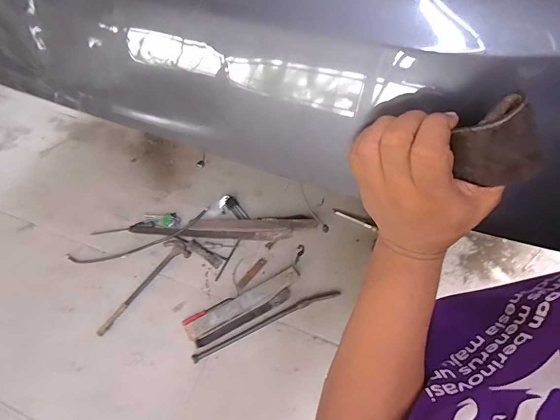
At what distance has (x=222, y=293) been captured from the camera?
1.419 metres

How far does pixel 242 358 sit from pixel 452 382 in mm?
1081

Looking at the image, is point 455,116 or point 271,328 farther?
point 271,328

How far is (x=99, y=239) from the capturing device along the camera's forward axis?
1581mm

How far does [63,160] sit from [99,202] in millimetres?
323

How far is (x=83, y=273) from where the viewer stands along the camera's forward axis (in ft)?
4.937

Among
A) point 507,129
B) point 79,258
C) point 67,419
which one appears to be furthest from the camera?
point 79,258

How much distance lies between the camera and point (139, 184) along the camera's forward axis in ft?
5.474

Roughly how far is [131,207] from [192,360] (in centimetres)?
73.5

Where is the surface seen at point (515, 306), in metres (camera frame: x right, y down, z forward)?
(0.211, 0.087, 0.324)

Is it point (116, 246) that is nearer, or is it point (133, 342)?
point (133, 342)

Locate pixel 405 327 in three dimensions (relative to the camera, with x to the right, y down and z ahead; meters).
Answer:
(0.104, 0.097, 0.302)

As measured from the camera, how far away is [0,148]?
6.086 feet

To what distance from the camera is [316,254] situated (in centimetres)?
143.8

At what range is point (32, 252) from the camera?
1.553 metres

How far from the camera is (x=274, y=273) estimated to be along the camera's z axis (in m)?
1.431

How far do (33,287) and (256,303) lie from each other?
0.922 meters

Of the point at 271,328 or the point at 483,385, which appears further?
the point at 271,328

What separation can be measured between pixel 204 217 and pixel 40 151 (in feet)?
3.160

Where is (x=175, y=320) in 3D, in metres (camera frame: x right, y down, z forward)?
(-0.392, 0.414, 1.357)

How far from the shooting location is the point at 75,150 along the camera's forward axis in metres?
1.784

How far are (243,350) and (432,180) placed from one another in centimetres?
117.3

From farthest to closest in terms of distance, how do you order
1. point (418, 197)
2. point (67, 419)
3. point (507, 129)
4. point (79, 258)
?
point (79, 258) → point (67, 419) → point (418, 197) → point (507, 129)
